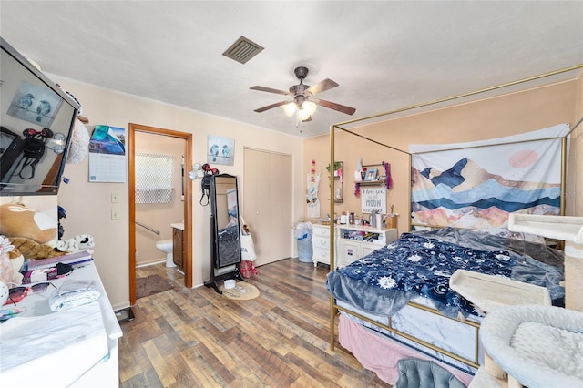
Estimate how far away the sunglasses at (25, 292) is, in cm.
106.7
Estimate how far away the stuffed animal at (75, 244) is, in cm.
173.5
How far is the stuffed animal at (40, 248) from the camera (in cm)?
146.3
